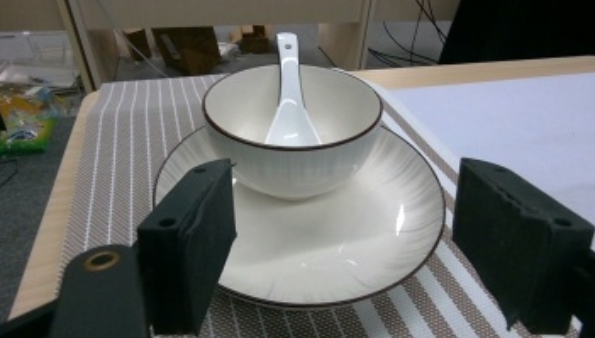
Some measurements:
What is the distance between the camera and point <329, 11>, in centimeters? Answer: Its depth is about 163.5 centimeters.
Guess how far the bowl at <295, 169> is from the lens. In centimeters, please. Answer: Somewhere near 20.1 centimeters.
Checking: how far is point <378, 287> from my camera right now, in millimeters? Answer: Maybe 185 millimeters.
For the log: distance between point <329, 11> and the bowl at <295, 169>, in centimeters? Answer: The distance is about 160.9 centimeters.
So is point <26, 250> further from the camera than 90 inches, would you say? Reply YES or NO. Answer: NO.
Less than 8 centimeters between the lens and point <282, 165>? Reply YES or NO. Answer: NO.
